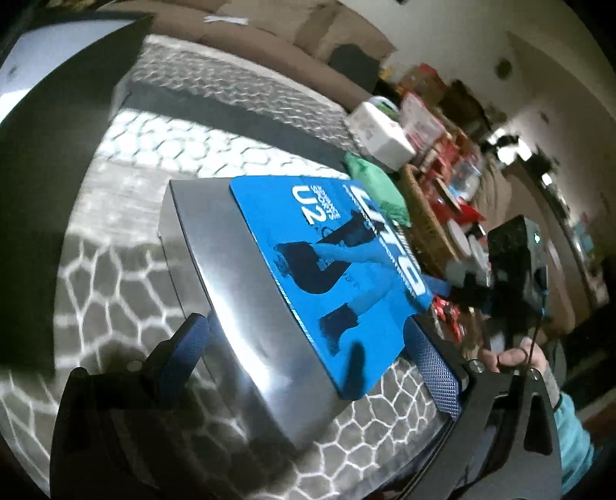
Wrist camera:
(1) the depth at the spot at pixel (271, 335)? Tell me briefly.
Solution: Approximately 121mm.
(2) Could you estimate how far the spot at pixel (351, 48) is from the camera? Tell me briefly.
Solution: Approximately 1162mm.
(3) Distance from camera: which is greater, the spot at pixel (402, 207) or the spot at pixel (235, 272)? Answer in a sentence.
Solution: That would be the spot at pixel (402, 207).
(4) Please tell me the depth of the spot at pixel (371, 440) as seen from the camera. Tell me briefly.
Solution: Depth: 171mm.
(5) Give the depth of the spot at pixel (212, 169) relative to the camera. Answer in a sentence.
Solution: Its depth is about 235mm.
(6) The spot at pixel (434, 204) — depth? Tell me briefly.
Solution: Depth: 419mm.
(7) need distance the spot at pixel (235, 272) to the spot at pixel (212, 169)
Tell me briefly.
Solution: 158mm or so.
